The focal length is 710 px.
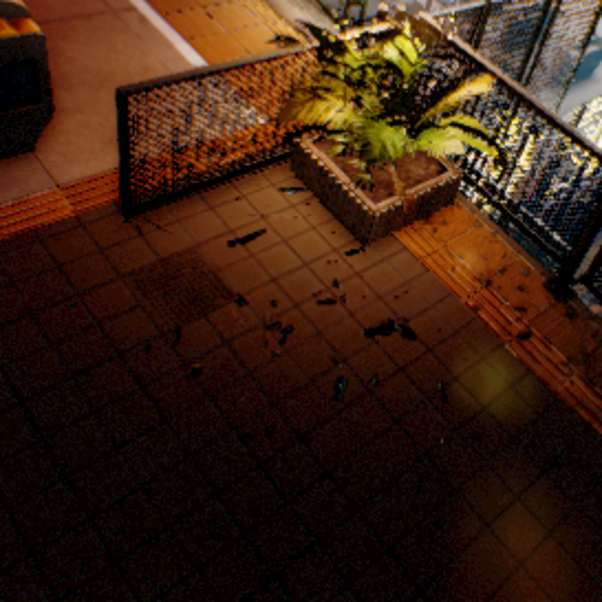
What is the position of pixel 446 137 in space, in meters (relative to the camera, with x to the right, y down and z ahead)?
(1.12, -1.26, 5.25)

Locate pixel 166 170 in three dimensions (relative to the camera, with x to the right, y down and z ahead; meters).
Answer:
(-0.96, -1.00, 5.53)

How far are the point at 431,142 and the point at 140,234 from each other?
2.31m

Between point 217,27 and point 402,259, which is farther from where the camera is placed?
point 217,27

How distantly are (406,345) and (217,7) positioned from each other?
185 inches

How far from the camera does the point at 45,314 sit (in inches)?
204

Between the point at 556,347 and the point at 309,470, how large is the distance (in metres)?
2.15

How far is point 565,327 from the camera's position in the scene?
552 cm

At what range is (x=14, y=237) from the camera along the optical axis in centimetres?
554

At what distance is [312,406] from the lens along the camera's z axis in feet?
16.1

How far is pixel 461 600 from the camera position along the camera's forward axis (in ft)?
13.9

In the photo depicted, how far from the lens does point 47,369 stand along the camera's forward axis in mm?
4928

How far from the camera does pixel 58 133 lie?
6247 mm

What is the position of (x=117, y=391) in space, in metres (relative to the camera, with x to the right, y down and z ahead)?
(-1.07, 0.51, 4.87)

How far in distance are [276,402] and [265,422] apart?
156mm

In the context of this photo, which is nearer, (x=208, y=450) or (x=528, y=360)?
(x=208, y=450)

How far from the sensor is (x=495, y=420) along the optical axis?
196 inches

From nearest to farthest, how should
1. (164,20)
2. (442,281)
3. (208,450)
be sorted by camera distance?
(208,450) < (442,281) < (164,20)

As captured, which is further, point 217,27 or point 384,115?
point 217,27

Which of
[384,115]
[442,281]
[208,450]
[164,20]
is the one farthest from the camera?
[164,20]

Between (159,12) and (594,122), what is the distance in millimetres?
14549

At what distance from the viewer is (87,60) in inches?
272

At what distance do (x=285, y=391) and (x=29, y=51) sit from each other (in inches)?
120
